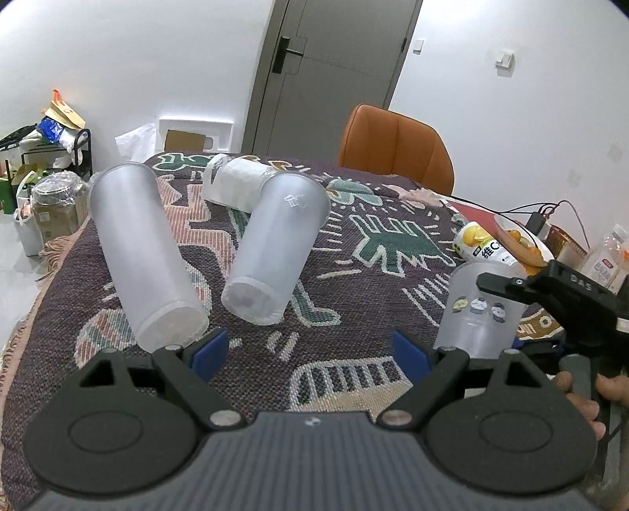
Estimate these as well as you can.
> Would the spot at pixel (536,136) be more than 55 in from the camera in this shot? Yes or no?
no
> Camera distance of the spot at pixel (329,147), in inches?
70.1 in
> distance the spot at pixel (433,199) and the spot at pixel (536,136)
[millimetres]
676 mm
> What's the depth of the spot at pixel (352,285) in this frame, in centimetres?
31.7 cm
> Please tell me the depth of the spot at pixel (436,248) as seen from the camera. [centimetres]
44.1 cm
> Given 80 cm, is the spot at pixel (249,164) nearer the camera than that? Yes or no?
yes
